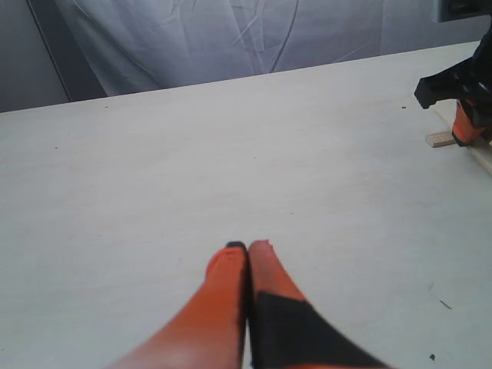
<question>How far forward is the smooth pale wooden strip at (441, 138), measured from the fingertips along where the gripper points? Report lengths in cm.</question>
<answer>32.8</answer>
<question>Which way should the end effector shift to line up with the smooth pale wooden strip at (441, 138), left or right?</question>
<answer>right</answer>
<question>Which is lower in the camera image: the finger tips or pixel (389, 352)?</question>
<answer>pixel (389, 352)</answer>
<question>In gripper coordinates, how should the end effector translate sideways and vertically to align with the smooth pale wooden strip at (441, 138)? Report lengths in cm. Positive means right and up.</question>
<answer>22.8, -5.3</answer>
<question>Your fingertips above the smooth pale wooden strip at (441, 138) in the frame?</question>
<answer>no</answer>
